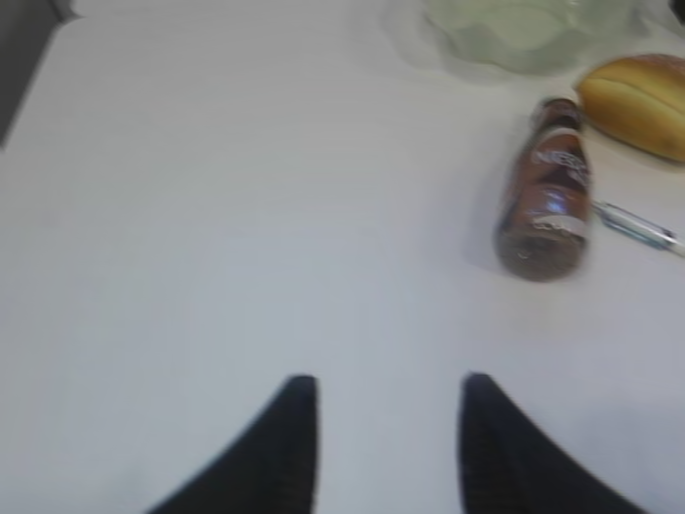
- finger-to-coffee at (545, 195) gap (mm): 280
